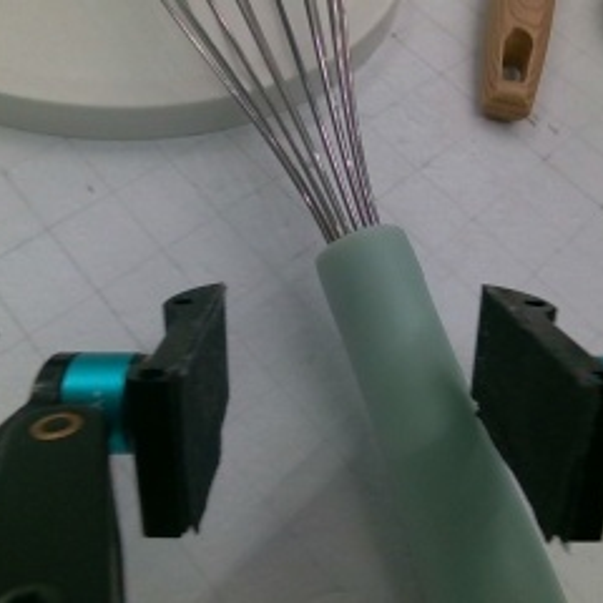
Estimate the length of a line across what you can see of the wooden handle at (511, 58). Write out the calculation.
True size ≈ 2.0 cm
Edge pixels: (487, 56), (544, 62)
Size in pixels = √((544 − 487)² + (62 − 56)²) = 57 px
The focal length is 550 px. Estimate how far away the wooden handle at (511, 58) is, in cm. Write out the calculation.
Depth = focal length × true size ÷ size in pixels = 550 × 2.0 ÷ 57 = 19.3 cm
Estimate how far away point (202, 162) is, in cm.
16.0
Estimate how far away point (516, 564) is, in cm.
8.4
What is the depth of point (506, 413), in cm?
8.7
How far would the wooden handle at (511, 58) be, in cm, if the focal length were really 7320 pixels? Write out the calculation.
Depth = focal length × true size ÷ size in pixels = 7320 × 2.0 ÷ 57 = 256.8 cm
